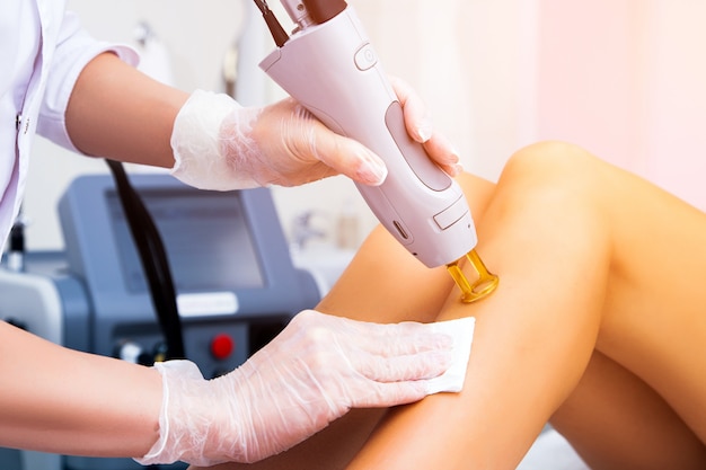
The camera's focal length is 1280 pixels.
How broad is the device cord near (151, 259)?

2.4 cm

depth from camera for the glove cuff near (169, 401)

81.0 cm

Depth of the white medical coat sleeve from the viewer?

101.3 cm

